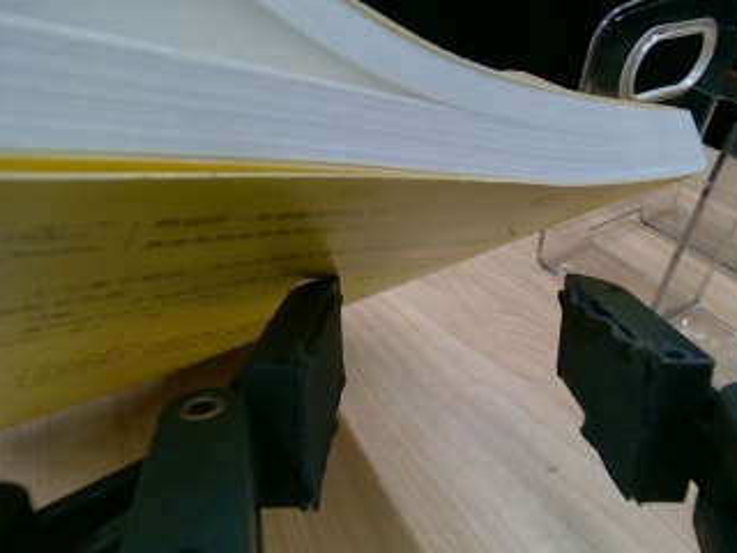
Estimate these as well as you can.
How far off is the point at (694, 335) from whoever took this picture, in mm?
255 millimetres
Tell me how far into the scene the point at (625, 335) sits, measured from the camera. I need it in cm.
7.6 centimetres
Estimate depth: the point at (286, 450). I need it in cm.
7.3 centimetres
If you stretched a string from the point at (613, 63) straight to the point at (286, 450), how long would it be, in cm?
25.2 centimetres
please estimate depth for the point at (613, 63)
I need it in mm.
241 millimetres
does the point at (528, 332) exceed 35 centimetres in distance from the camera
no
